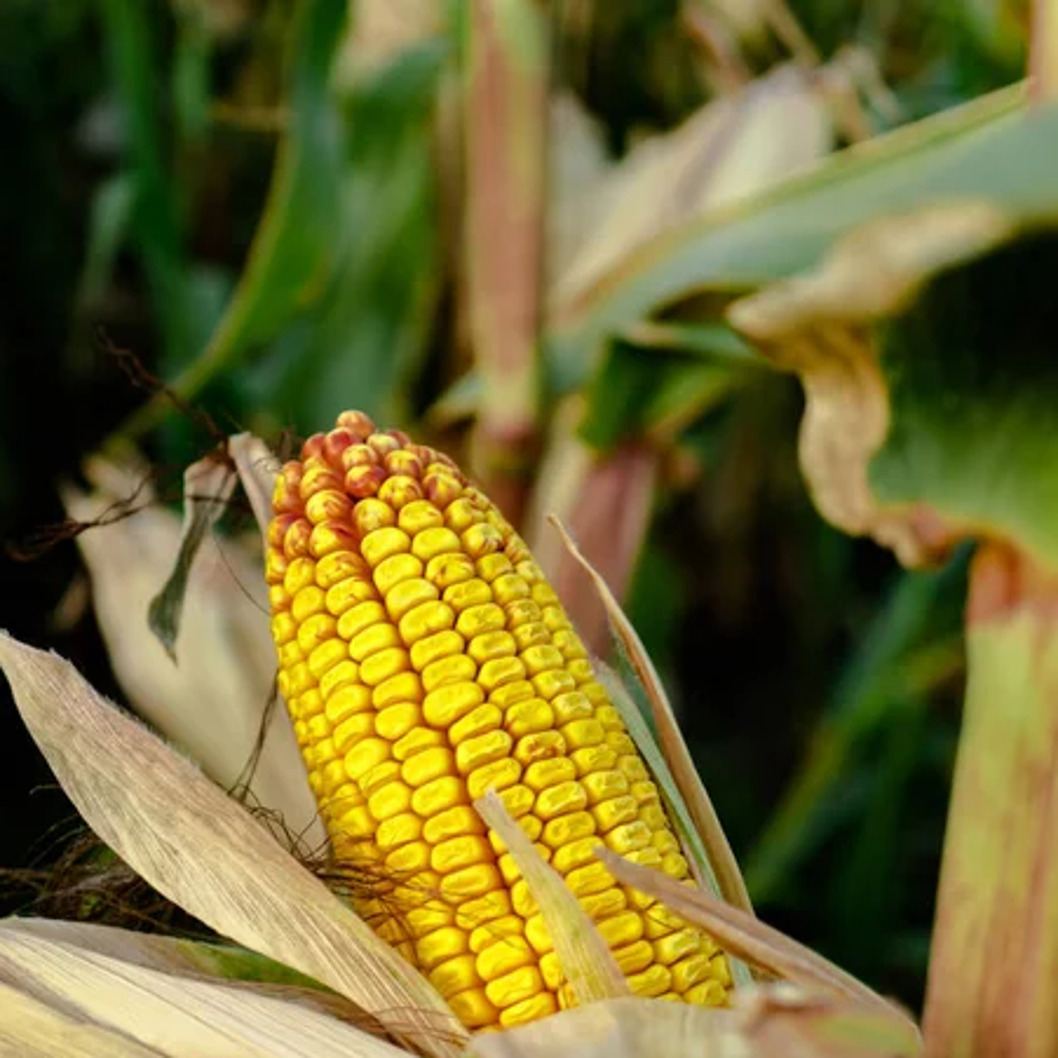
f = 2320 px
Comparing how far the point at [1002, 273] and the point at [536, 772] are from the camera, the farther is the point at [536, 772].
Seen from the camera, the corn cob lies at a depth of 414 millimetres.
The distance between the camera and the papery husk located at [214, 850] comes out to 420 millimetres.
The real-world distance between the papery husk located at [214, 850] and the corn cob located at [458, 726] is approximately 50 millimetres.
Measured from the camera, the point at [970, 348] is 365 millimetres away.
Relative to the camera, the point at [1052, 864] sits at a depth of 369 millimetres.
